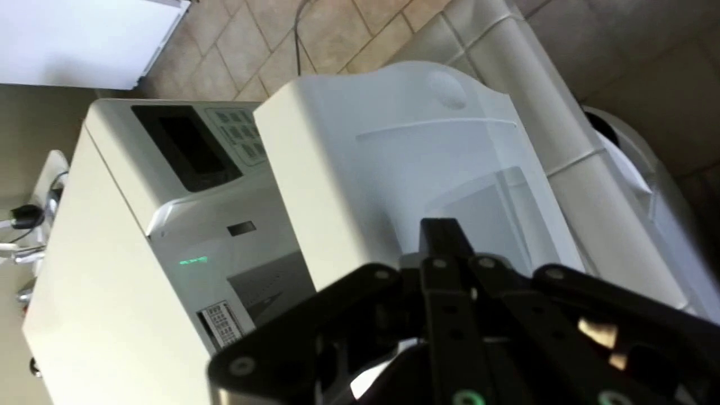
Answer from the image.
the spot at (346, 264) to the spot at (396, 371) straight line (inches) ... 3.2
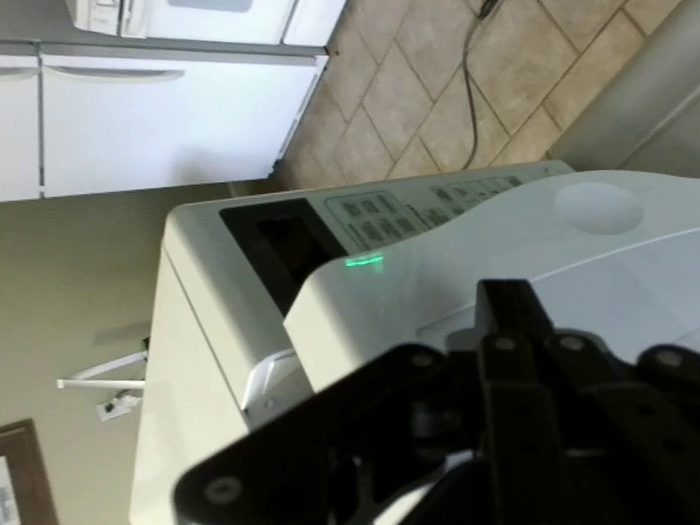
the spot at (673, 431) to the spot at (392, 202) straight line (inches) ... 9.8
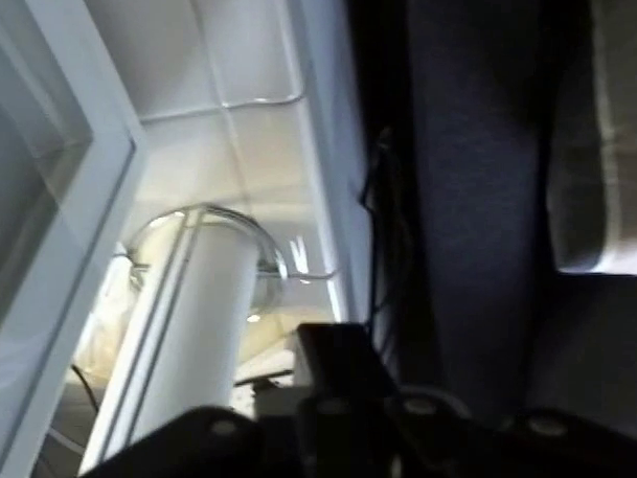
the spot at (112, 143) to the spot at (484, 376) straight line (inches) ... 27.7
